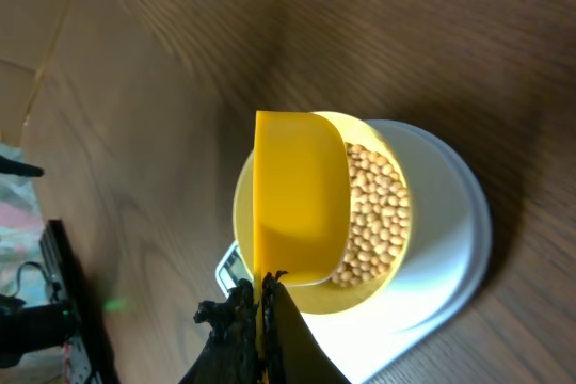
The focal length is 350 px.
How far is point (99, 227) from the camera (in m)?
0.54
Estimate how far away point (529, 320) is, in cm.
19.6
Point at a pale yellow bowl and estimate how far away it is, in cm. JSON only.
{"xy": [321, 299], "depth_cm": 21.1}
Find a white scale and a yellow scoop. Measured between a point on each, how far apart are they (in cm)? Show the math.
White scale: pixel (364, 335), depth ≈ 23.3 cm
Yellow scoop: pixel (300, 193), depth ≈ 11.3 cm
Difference across the image ≈ 11.5 cm
Depth difference = 23.3 - 11.3 = 12.0 cm
Total distance = sqrt(difference across the image^2 + depth difference^2) = sqrt(11.5^2 + 12.0^2) = 16.6 cm
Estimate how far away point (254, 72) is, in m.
0.35
